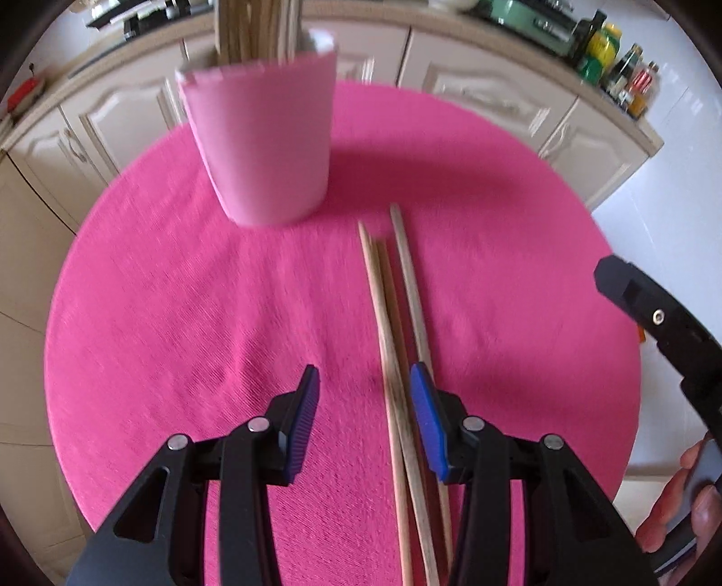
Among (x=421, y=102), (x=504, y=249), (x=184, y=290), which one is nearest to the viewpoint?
(x=184, y=290)

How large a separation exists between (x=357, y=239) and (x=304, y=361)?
0.08m

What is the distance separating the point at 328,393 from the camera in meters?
0.14

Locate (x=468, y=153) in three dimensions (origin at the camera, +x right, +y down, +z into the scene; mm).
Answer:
(102, -145, 228)

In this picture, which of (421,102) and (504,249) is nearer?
(504,249)

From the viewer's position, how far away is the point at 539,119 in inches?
17.58

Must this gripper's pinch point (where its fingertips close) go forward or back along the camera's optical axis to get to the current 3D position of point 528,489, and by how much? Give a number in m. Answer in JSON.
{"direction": "back", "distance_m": 0.071}

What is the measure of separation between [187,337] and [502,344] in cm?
19.6

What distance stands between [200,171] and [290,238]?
11.1 cm

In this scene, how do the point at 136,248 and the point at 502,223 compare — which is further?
the point at 502,223

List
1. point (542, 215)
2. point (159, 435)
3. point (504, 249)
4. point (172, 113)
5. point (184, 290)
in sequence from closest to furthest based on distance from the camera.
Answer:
1. point (159, 435)
2. point (184, 290)
3. point (504, 249)
4. point (542, 215)
5. point (172, 113)

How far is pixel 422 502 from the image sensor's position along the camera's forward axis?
121 mm

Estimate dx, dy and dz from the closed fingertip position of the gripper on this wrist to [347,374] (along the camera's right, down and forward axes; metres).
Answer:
(-0.008, 0.004, 0.016)

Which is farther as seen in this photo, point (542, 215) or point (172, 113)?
point (172, 113)

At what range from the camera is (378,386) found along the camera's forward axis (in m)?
0.15

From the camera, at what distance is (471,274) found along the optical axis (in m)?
0.18

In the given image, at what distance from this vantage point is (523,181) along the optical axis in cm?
22.8

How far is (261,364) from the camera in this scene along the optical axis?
141mm

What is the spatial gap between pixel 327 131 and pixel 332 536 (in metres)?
0.23

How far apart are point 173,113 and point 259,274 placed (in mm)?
581

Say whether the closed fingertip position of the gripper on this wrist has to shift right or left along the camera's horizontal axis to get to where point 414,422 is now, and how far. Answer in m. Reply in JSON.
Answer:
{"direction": "right", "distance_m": 0.028}

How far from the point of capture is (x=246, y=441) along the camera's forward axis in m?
0.07

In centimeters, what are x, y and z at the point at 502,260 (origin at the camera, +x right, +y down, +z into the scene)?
(10.4, -3.1, 18.7)

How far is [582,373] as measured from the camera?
0.17 m

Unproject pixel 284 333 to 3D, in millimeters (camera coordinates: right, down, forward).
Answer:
(-43, 18, 149)

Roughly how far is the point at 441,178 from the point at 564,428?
220mm

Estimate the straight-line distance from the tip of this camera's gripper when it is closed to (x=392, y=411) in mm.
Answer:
30
